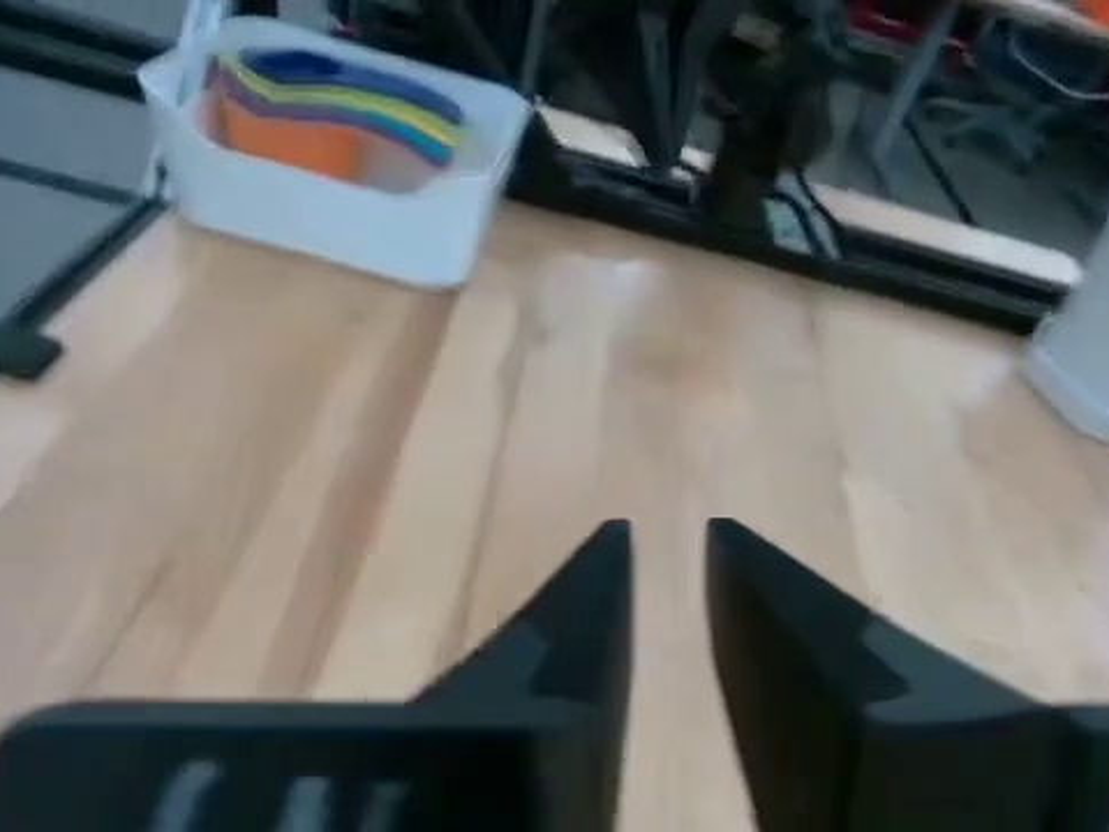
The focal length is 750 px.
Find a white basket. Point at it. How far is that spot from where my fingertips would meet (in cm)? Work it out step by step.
Where the fingertips would meet: at (666, 547), depth ≈ 10.9 cm
White basket: at (400, 234), depth ≈ 41.1 cm
Forward = object depth - fingertip depth = 41.1 - 10.9 = 30.2 cm
Right of the fingertips ≈ -11.7 cm
Down from the fingertips ≈ -12.1 cm
Distance = √(forward² + right² + down²) = √(30.2² + (-11.7)² + (-12.1)²) = 34.6 cm
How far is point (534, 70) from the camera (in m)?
0.492
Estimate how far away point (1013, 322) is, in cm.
56.7
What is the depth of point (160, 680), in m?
0.250
